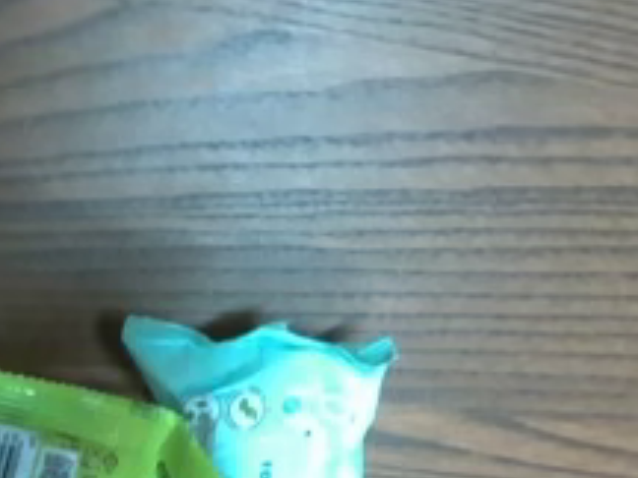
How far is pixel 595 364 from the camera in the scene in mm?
357

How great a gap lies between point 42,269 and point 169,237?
4.3cm

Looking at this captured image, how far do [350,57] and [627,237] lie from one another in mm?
120

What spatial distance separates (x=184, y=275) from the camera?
0.32 m

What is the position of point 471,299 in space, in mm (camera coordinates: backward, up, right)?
(-343, -21, 52)

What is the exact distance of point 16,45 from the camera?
0.30m

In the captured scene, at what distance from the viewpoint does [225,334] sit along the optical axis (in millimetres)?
323

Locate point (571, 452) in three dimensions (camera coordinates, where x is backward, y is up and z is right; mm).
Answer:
(-358, -78, 90)

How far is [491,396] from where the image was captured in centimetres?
34.9

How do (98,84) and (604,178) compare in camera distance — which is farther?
(604,178)

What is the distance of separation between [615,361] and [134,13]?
0.689 ft

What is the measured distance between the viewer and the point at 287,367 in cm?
29.3

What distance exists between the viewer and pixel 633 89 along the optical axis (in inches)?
13.75

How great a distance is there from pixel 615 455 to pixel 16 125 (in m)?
0.24

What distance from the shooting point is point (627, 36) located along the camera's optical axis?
0.35 metres

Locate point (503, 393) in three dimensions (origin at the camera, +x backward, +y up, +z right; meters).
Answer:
(-0.349, -0.055, 0.064)

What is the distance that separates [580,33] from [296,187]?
113mm

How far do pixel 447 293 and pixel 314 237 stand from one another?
0.170ft

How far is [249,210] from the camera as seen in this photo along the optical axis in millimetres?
320

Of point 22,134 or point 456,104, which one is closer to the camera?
point 22,134
